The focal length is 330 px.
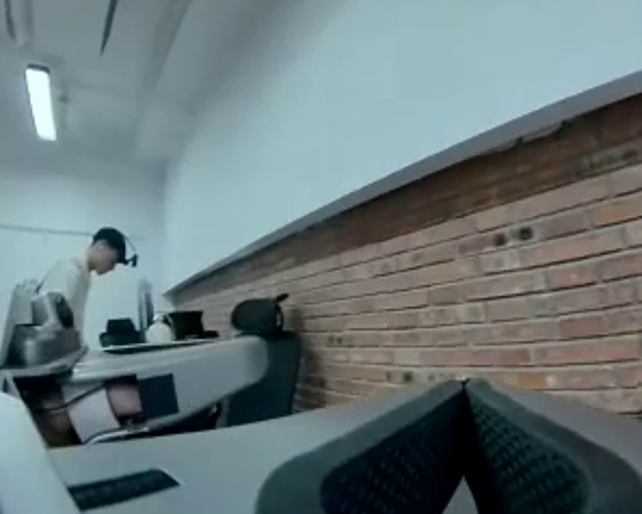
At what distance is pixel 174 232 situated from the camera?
357.1cm

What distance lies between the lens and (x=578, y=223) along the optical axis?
1.754 ft

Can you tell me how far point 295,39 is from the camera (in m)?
1.47

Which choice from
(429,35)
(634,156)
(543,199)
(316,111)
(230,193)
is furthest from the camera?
(230,193)

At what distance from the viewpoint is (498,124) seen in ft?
1.87

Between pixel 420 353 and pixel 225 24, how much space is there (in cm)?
266.4

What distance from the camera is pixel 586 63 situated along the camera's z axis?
15.55 inches

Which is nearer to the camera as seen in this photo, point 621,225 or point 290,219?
point 621,225

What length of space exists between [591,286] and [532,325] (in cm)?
16.9

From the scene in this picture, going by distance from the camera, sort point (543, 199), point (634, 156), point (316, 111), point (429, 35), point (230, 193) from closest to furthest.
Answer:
point (634, 156), point (543, 199), point (429, 35), point (316, 111), point (230, 193)

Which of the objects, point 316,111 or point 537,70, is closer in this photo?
point 537,70

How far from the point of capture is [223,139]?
2.23 metres

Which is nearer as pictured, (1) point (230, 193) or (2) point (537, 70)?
(2) point (537, 70)

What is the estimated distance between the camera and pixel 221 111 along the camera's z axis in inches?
94.08

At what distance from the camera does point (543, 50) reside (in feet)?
1.54

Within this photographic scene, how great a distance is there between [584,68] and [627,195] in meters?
0.28

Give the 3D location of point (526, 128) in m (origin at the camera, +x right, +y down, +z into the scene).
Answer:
(0.418, -0.278, 0.563)

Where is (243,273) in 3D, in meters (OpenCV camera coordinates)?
(-0.481, 0.101, 2.168)

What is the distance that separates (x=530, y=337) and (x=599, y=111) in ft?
1.79

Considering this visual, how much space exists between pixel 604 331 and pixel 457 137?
1.796ft

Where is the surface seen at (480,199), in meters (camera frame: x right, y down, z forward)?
(0.395, -0.144, 0.749)

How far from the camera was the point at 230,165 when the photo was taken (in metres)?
2.05

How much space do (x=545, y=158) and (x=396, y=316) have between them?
2.133 feet
